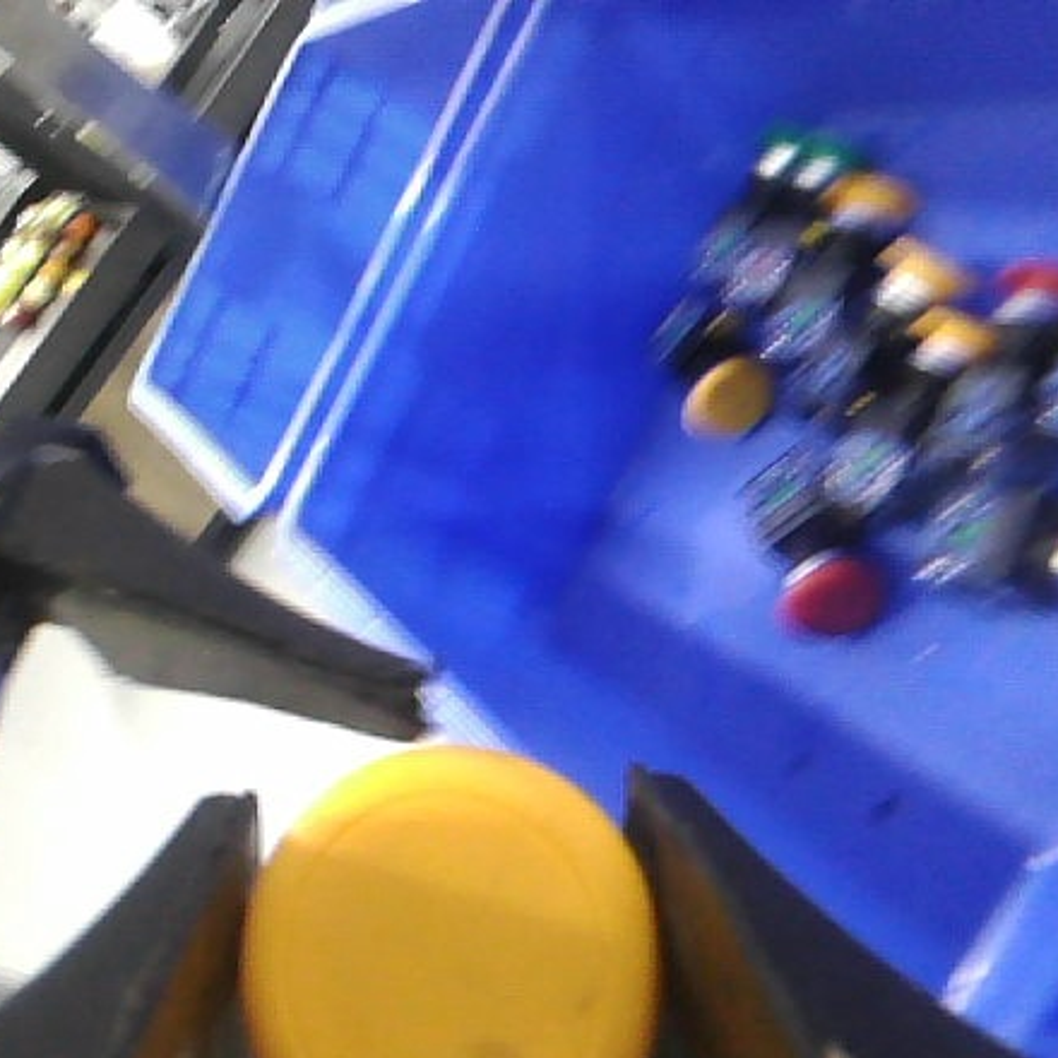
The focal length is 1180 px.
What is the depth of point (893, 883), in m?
0.409
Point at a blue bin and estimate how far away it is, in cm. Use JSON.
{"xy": [970, 775], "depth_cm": 40.2}
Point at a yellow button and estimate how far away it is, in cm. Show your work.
Pixel: (453, 960)
Opposite edges: (246, 950), (655, 950)
Apparent size = 655 − 246 = 409 px
Real size ≈ 3.4 cm
Depth = focal length × real size ÷ apparent size = 1180 × 3.4 ÷ 409 = 9.8 cm
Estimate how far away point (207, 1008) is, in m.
0.091
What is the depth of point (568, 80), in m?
0.555
